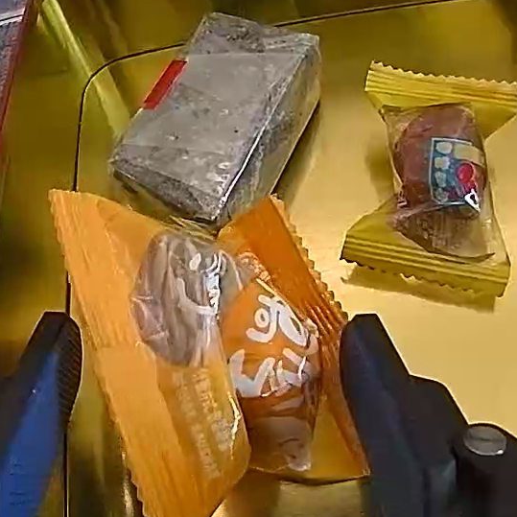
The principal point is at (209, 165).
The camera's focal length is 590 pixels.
In the camera's frame, with x right, y down, z forward, what is the (x, y, z) position of the orange snack packet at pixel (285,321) in meters?
(0.015, 0.028, 0.111)
